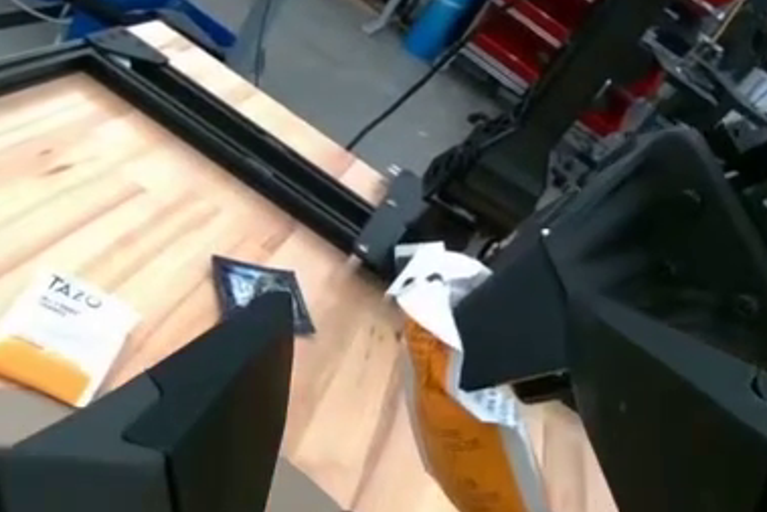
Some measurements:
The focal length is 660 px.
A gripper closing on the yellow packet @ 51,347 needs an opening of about 7 cm.
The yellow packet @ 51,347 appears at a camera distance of 37 cm.
